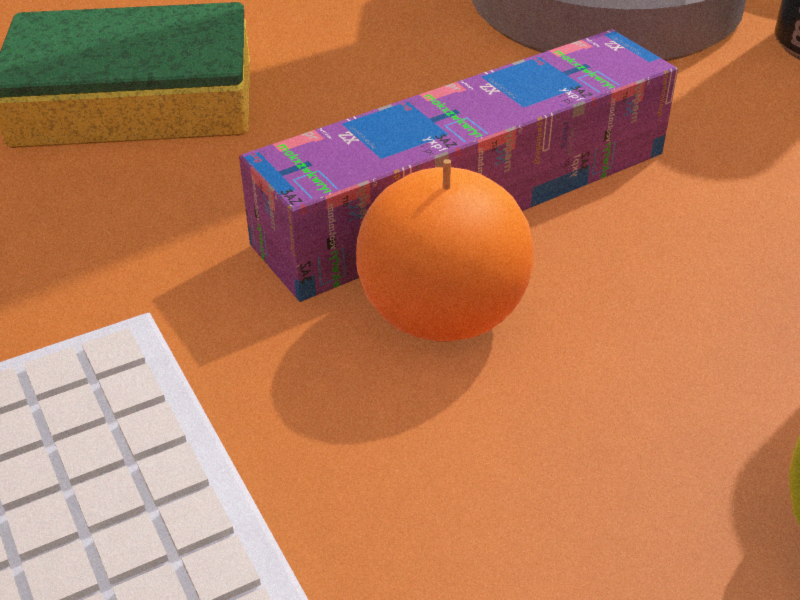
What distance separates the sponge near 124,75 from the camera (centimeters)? 45.3 cm.
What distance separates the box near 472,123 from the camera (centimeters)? 40.2 cm.
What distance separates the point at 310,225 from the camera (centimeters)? 37.1 cm.
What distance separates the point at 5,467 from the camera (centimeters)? 31.1 cm.
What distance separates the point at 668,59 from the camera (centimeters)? 52.0 cm.
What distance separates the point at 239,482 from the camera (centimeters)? 31.2 cm.
